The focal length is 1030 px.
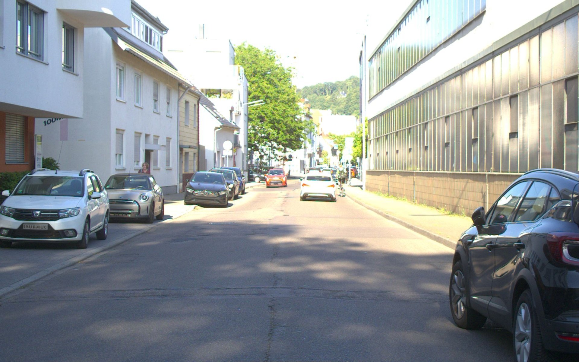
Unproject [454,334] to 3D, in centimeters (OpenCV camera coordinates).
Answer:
(160, 149, 990)

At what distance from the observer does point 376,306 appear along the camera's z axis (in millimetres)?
11794

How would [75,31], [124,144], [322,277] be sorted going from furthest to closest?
1. [124,144]
2. [75,31]
3. [322,277]

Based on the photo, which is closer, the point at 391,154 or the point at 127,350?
the point at 127,350

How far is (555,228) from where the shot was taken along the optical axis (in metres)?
7.45

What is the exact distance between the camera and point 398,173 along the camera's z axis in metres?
52.9

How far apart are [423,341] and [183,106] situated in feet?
156

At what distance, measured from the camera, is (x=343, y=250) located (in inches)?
780

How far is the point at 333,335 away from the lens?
9.47 metres

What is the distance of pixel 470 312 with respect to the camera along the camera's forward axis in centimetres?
1009

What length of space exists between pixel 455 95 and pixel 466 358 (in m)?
27.5

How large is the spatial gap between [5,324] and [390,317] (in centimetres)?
393

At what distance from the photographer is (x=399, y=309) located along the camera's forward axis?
11522mm

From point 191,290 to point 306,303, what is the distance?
1.94 meters

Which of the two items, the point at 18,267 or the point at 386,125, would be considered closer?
the point at 18,267

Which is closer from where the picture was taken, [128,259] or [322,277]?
[322,277]

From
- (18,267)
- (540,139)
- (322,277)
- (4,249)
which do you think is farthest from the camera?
(540,139)

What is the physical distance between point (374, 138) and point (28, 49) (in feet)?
132

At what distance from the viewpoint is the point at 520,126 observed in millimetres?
25526

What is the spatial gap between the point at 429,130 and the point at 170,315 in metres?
32.4

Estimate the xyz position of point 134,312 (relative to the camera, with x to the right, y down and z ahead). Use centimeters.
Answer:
(-166, 145, 1114)

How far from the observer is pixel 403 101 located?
2037 inches

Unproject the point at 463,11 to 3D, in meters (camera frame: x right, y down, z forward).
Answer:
(5.88, -5.50, 34.54)
